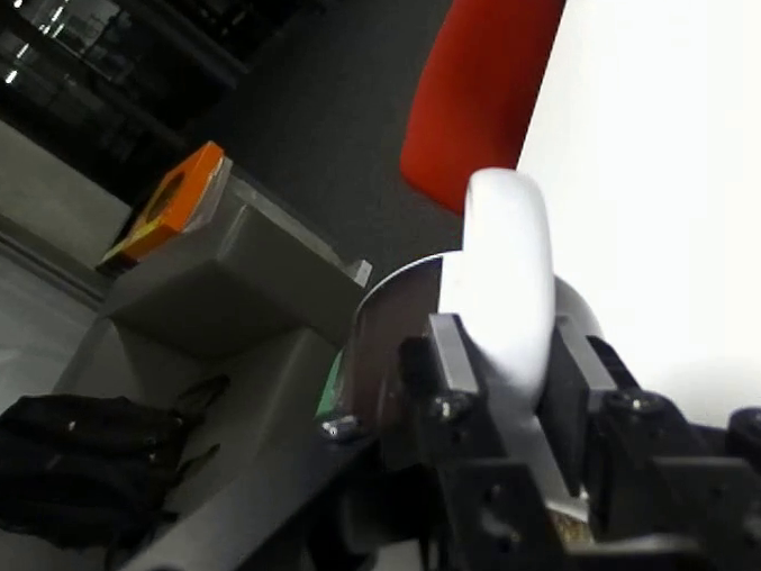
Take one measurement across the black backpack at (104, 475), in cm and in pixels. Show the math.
Actual size: about 36.5 cm
Edge pixels: (96, 398), (112, 551)
Size in the image = sqrt((112 - 96)^2 + (551 - 398)^2) = 154 px
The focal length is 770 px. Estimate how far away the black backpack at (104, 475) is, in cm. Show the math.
Distance from the camera = focal length * actual size / size in the image = 770 * 36.5 / 154 = 182.5 cm
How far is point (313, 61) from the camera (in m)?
4.74
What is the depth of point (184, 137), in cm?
605.3
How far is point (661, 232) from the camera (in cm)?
54.6
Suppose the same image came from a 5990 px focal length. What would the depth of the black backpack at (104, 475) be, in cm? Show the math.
Distance from the camera = focal length * actual size / size in the image = 5990 * 36.5 / 154 = 1419.7 cm
